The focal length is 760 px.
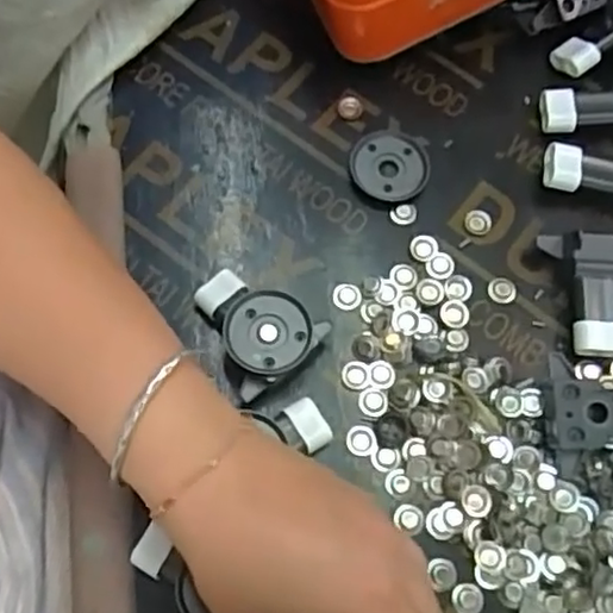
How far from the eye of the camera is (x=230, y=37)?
18.11 inches

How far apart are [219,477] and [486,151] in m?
0.266

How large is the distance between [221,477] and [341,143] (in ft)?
0.772

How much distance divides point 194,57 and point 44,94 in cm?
9.3

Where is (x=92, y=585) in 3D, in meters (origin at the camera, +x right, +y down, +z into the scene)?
(-0.098, 0.127, 0.336)

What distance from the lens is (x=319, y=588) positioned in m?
0.266

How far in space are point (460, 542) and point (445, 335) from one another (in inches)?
4.09

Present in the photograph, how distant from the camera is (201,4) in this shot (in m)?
0.464

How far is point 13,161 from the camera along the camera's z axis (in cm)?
31.1

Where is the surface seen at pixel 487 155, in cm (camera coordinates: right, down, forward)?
(10.2, -8.6, 44.4)

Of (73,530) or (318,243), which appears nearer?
(73,530)

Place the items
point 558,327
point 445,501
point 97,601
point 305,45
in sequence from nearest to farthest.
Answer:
point 97,601 < point 445,501 < point 558,327 < point 305,45

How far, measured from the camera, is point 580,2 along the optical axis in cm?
45.4

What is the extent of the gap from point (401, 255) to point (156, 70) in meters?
0.181

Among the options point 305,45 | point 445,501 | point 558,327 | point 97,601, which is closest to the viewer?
point 97,601

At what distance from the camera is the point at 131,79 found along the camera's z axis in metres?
0.441

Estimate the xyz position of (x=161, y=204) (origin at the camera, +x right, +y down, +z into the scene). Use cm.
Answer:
(-8.1, -5.6, 41.7)

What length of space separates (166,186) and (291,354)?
0.422 ft

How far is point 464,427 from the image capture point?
37.5cm

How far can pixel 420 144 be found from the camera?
441 millimetres

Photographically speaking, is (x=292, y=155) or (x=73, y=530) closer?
(x=73, y=530)

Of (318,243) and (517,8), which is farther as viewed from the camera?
(517,8)

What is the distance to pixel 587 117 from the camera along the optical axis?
0.445 meters
